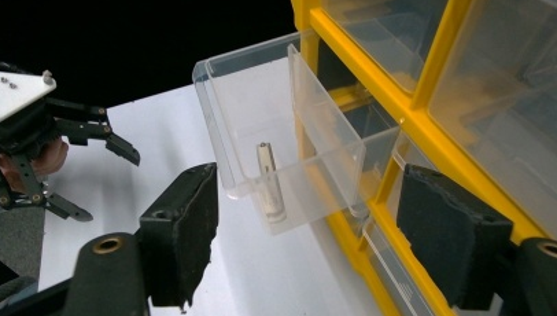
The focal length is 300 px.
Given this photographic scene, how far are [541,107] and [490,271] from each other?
72mm

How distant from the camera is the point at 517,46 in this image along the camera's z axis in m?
0.108

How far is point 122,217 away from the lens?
1.239ft

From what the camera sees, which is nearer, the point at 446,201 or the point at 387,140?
the point at 446,201

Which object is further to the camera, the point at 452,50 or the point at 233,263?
the point at 233,263

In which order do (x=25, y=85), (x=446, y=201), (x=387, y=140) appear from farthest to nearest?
(x=25, y=85)
(x=387, y=140)
(x=446, y=201)

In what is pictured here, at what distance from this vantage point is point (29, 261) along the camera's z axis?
0.979 metres

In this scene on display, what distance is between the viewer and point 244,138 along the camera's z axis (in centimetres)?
29.9

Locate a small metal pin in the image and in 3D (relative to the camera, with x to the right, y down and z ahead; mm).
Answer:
(270, 183), at (-4, 14, 169)

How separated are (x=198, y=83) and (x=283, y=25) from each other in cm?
88.8

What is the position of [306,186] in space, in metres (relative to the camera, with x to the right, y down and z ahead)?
(0.018, 0.018, 0.187)

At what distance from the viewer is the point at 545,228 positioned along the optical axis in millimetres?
112

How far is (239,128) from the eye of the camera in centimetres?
28.6

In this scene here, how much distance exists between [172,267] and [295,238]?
0.933 ft

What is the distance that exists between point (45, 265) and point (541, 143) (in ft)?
1.500

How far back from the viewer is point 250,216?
363 mm

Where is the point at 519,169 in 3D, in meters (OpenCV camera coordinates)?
(0.096, 0.005, 0.117)

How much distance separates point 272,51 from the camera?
23.9cm
